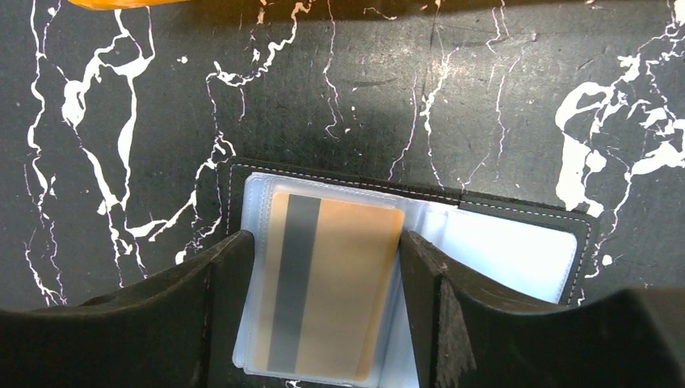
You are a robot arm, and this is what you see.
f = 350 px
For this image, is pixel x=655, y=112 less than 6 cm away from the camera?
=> nope
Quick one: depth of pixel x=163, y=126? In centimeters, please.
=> Approximately 15.6 cm.
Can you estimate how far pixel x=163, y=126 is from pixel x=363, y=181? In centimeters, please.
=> It's about 9.2 cm.
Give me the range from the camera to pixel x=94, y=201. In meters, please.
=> Roughly 0.168 m.
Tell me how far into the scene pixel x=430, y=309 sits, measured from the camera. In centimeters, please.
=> About 9.7 cm.
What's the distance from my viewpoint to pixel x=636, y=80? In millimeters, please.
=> Somewhere near 131 mm.
